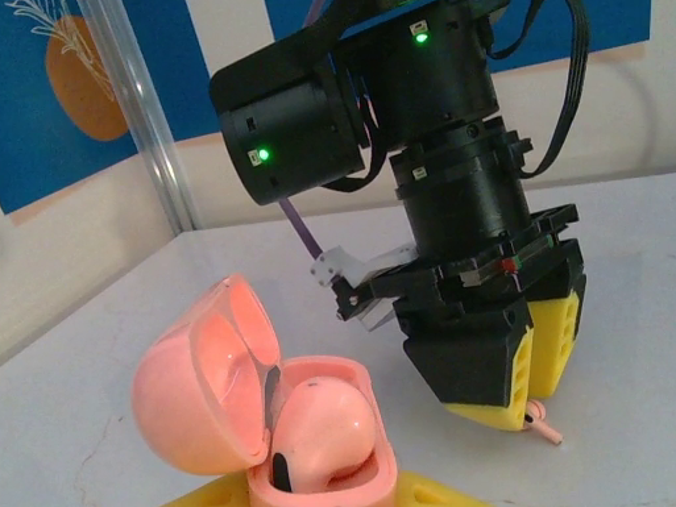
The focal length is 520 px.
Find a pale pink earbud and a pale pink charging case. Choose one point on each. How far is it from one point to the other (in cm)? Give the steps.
Pale pink earbud: at (324, 431), depth ≈ 8.0 cm
Pale pink charging case: at (202, 411), depth ≈ 7.2 cm
Gap in the image plane ≈ 1.8 cm
Depth gap = 8.0 − 7.2 = 0.8 cm
Total distance = √(gap in the image plane² + depth gap²) = √(1.8² + 0.8²) = 2.0 cm
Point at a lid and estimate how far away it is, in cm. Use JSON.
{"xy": [202, 378], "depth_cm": 7.3}
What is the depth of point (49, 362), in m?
0.51
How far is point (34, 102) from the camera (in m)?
0.63
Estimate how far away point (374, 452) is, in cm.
8.2
